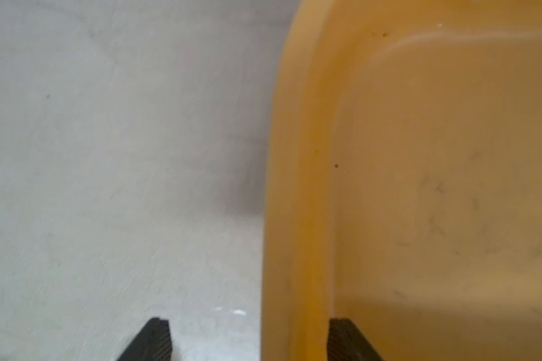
Prompt: Splitting the image down the middle and listing items per half, on which half's list, right or left, does the shallow yellow-orange plastic tray near (480, 192) not appear? Answer in JSON.
Response: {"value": "left"}

Prompt: If someone accidentally deleted half the image and the part of the shallow yellow-orange plastic tray near (480, 192) vanished, which half went, left or right? Answer in JSON.
Response: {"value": "right"}

